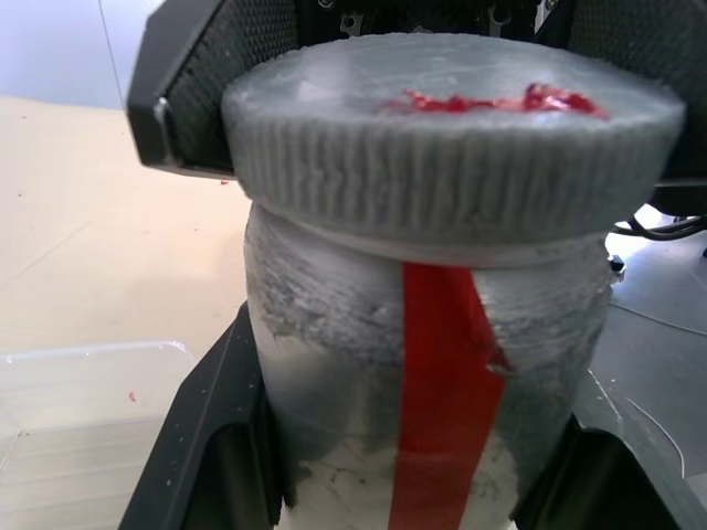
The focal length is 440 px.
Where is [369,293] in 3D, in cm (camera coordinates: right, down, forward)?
(0.2, 0.3, 5.3)

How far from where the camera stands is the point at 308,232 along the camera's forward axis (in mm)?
54

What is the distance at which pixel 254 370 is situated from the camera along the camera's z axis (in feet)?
0.21

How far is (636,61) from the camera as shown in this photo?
62 millimetres

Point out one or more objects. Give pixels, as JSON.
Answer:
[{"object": "clear box", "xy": [77, 432]}, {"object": "jar", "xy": [430, 420]}]

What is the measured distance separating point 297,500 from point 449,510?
23mm

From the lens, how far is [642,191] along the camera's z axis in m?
0.05

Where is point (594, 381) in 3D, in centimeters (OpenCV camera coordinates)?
(3.7, 1.7, 6.5)

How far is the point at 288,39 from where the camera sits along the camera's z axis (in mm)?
73

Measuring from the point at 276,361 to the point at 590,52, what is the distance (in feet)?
0.23

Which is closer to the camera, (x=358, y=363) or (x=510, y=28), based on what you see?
(x=358, y=363)

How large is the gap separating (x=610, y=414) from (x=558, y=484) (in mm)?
13

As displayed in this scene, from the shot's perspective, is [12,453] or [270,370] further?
[12,453]

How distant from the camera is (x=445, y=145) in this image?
46mm

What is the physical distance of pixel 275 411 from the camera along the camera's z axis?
0.06 metres

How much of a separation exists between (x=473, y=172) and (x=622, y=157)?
0.02m

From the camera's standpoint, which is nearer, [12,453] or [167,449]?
[167,449]

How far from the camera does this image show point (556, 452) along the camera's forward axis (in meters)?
0.06
